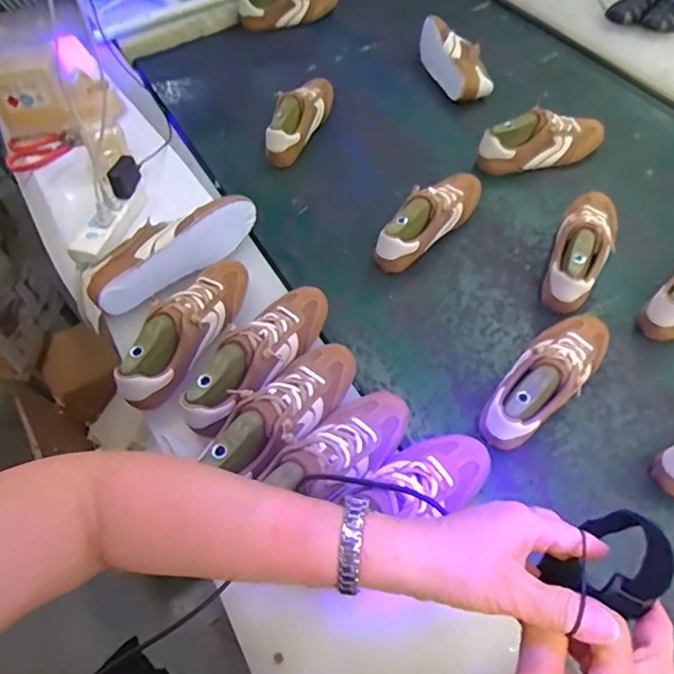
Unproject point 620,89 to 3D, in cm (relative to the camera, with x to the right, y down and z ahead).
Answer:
(57.9, -50.4, 106.8)

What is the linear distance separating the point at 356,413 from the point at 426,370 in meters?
0.171

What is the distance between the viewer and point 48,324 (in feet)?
4.323

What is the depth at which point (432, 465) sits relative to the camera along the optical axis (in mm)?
547

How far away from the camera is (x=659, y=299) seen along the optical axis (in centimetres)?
72.3

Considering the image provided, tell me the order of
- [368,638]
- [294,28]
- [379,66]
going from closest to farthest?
[368,638]
[379,66]
[294,28]

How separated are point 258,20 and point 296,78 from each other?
257mm

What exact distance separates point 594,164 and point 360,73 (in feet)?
1.689

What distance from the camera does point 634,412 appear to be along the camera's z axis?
0.688 meters

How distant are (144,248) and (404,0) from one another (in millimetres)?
1004

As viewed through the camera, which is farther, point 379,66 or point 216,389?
point 379,66

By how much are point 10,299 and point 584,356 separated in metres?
1.147

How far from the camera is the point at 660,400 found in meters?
0.700

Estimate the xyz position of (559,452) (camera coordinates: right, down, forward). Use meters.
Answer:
(0.281, 0.146, 0.659)

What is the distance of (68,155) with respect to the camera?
3.069 ft

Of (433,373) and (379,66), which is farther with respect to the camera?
(379,66)

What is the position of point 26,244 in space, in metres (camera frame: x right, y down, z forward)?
(-0.713, -0.213, 1.200)

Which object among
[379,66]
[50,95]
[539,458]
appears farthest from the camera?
[379,66]

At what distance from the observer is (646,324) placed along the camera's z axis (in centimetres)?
74.4

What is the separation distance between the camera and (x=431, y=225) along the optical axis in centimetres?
80.0

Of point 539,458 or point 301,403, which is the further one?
point 539,458

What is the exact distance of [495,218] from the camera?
2.887 ft

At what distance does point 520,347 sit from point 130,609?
30.46 inches
